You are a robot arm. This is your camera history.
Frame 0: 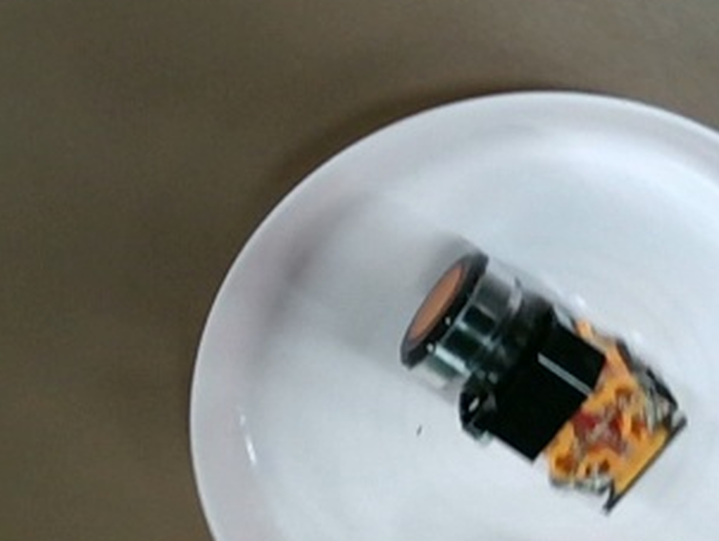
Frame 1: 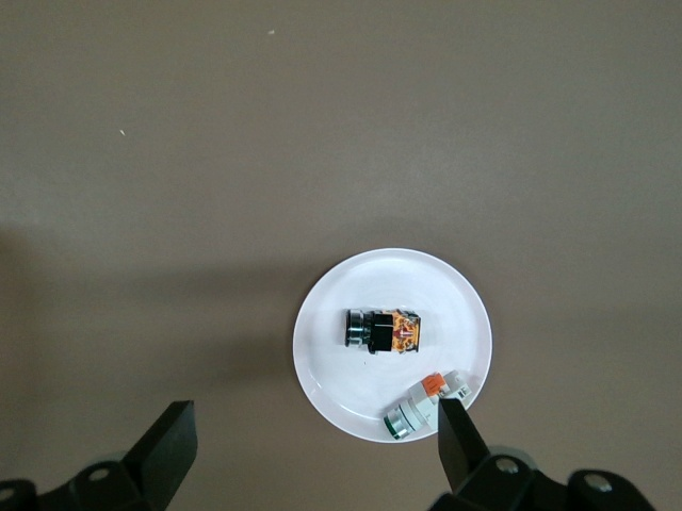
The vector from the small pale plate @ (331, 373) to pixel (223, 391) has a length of 109 millimetres.
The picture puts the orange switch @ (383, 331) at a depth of 369 millimetres.
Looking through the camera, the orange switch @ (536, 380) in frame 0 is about 224 millimetres away.
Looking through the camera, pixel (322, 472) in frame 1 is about 409 millimetres away.
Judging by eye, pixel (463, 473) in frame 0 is 263 millimetres from the camera.
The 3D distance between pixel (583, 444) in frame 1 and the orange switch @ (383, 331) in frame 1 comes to 239 millimetres.
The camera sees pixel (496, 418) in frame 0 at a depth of 228 millimetres.
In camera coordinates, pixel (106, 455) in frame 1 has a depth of 409 millimetres.
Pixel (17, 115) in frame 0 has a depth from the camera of 255 millimetres.
